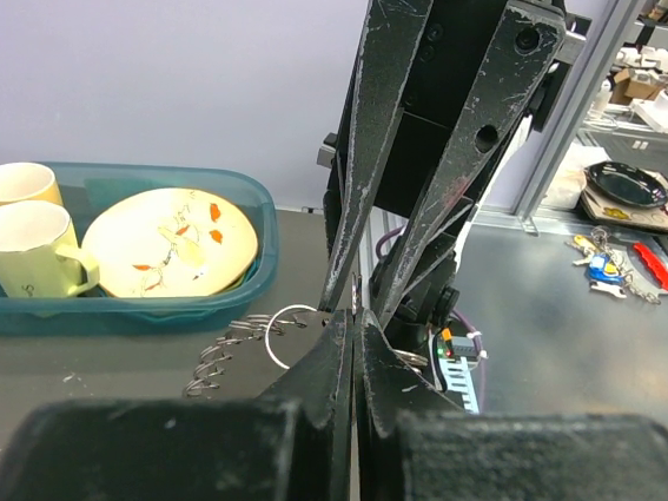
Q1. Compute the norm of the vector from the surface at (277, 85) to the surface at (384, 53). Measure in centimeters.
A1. ~54.6cm.

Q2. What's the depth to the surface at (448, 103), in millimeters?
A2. ~177mm.

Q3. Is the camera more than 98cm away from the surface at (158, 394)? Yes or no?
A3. No.

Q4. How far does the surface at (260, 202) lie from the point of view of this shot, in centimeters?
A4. ~62.3cm.

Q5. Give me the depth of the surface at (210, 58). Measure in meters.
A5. ~0.644m.

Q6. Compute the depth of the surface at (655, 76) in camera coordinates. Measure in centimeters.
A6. ~115.5cm.

